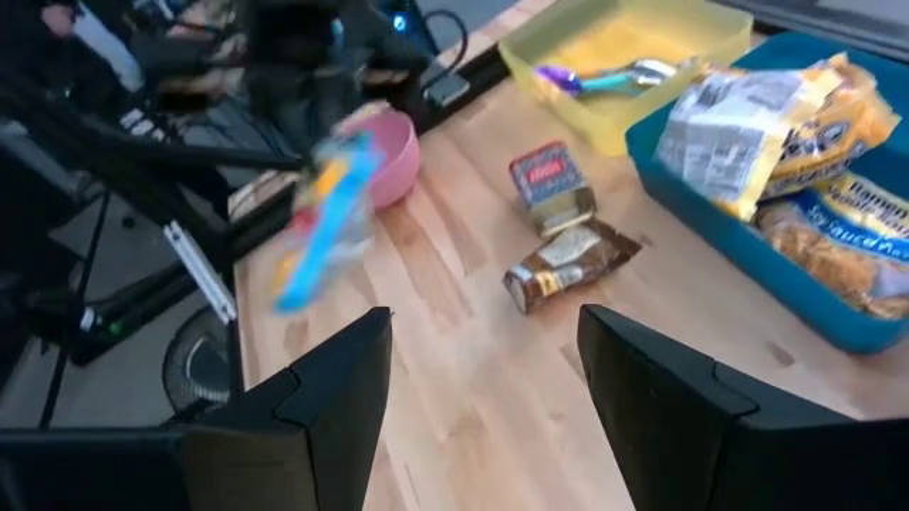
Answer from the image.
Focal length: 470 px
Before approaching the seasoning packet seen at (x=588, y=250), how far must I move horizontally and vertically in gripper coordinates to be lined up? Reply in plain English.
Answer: Aligning the claw with the seasoning packet seen at (x=588, y=250) in the gripper's own frame takes 11.9 centimetres right and 9.9 centimetres down.
